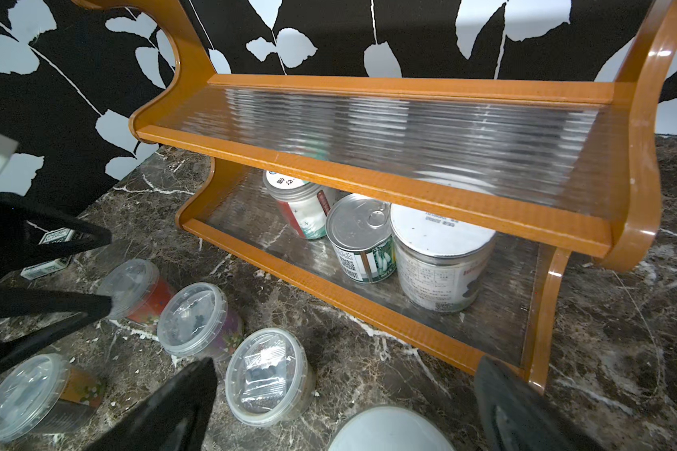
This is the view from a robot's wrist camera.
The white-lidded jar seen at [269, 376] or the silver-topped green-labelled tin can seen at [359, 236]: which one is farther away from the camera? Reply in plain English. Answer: The silver-topped green-labelled tin can sits farther back.
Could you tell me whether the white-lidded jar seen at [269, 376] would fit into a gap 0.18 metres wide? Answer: Yes
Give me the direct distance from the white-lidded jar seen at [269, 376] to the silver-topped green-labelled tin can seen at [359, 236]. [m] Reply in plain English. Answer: Around 0.141 metres.
